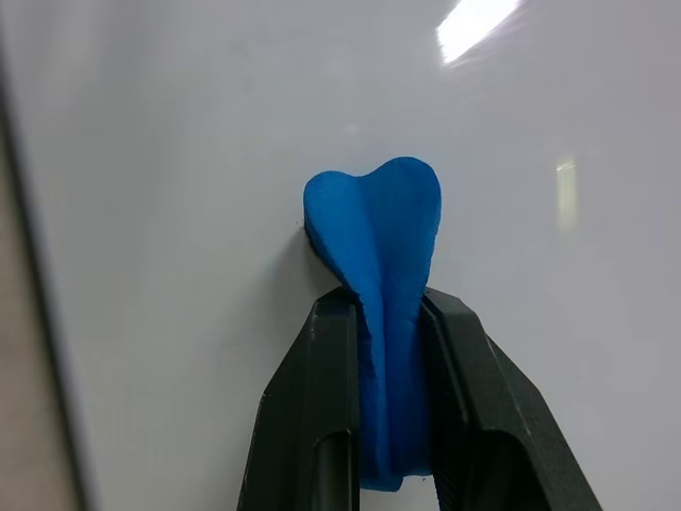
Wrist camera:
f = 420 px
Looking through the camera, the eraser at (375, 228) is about 9.8 cm away.
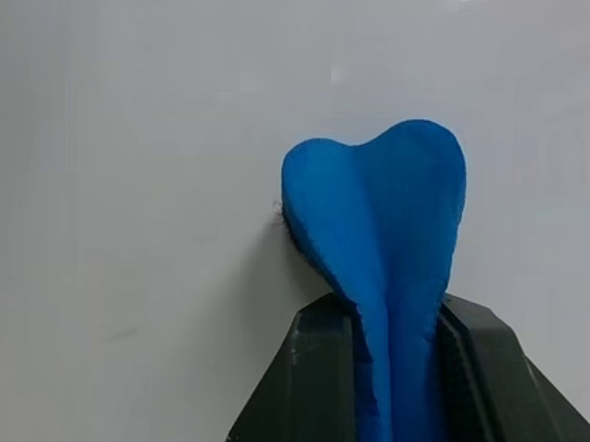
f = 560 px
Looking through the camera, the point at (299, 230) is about 9.7 cm away.
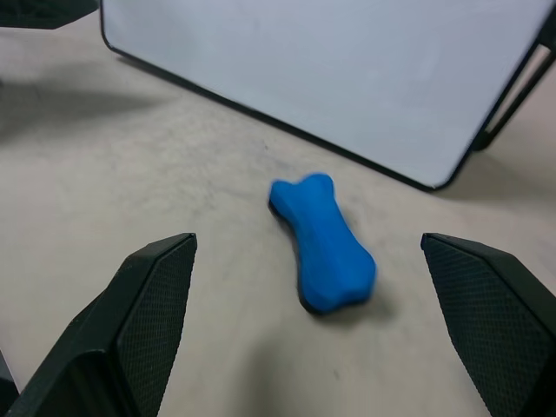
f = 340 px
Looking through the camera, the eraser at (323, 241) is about 15.2 cm away.
